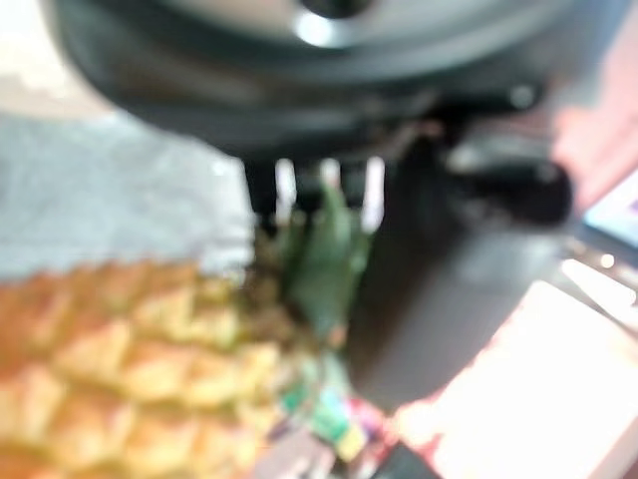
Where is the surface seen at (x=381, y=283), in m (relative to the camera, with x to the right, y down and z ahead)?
(0.010, 0.007, 0.061)

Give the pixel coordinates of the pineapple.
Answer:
(131,369)

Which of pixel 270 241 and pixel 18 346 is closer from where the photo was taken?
pixel 18 346

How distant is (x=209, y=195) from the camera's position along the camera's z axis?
2.034 feet

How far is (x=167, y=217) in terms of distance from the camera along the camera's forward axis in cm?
58.6

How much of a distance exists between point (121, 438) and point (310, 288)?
0.088 metres

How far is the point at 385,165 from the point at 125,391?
0.281ft

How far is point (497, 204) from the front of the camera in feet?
0.140

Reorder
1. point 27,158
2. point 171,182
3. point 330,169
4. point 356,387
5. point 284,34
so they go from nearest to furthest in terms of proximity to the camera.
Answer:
1. point 284,34
2. point 356,387
3. point 330,169
4. point 27,158
5. point 171,182

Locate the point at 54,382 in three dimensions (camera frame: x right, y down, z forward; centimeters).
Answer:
(-5.8, 2.7, 6.2)

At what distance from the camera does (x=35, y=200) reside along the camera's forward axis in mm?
428

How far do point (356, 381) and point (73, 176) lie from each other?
54.3 cm

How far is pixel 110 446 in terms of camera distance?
0.063 meters

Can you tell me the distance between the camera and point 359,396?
0.091 m

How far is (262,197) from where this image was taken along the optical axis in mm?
152

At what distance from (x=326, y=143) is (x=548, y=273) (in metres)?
0.045

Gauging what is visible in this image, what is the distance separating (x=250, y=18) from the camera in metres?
0.037

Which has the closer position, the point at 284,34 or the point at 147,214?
the point at 284,34
